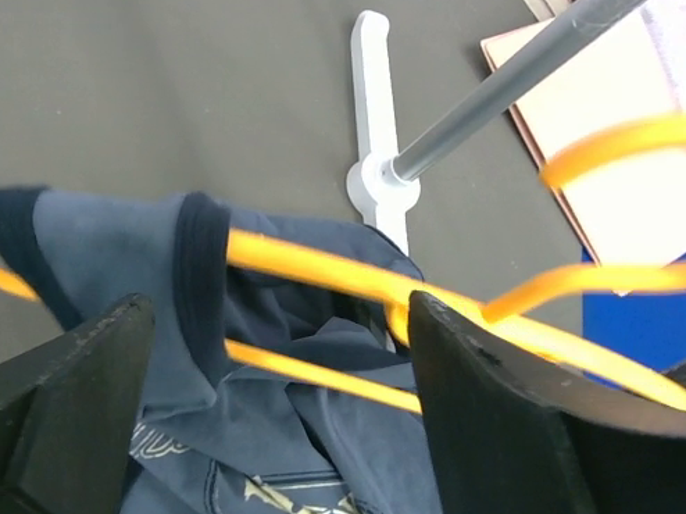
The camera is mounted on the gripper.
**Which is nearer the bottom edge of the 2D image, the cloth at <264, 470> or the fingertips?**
The cloth at <264, 470>.

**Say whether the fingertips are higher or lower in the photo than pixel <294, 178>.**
Lower.

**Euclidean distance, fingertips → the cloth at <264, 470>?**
6 inches.

